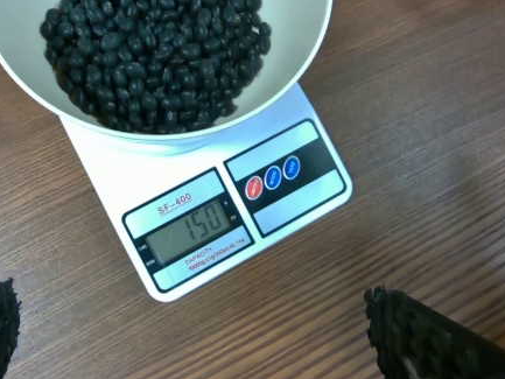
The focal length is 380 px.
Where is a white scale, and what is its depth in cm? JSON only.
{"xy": [203, 204], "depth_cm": 24.2}
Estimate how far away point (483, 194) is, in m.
0.278
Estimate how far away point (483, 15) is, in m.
0.306
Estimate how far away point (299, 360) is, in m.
0.248
